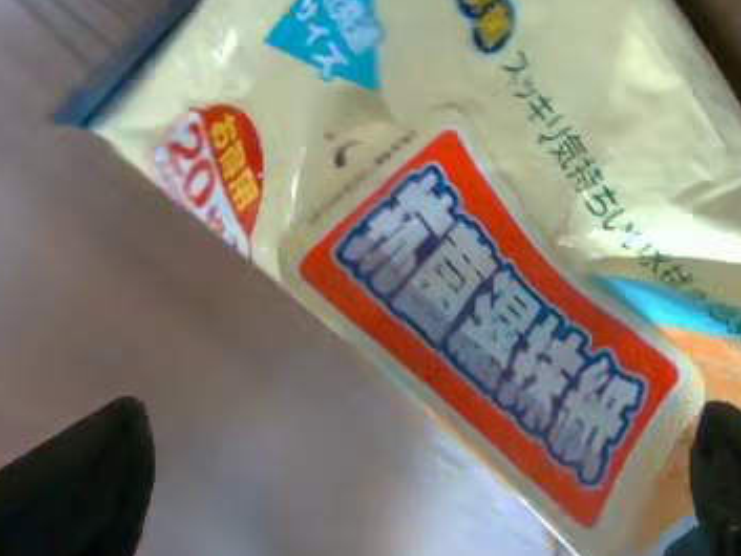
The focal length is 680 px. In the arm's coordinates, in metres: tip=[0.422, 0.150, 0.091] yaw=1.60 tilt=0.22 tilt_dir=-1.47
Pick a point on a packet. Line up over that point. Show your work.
Packet: at (431, 112)
Where the gripper would land: (477, 242)
Offset right in the image ≈ -0.012 m
Offset up in the image ≈ 0.025 m
Image right, in the arm's axes = (cos(yaw), sin(yaw)) = (cos(1.60), sin(1.60)) = (-0.029, 1.000)
Image up, in the arm's axes = (-sin(yaw), cos(yaw)) = (-1.000, -0.029)
Move = offset right × image right + offset up × image up = -0.012 × (-0.029, 1.000) + 0.025 × (-1.000, -0.029) = (-0.025, -0.013) m
New position = tip + move = (0.422, 0.150) + (-0.025, -0.013) = (0.397, 0.137) m
Length of the move = √((-0.025)² + (-0.013)²) = 0.028 m
Lined up before the move (within 0.02 m)? 0.028 ≥ 0.02, so no
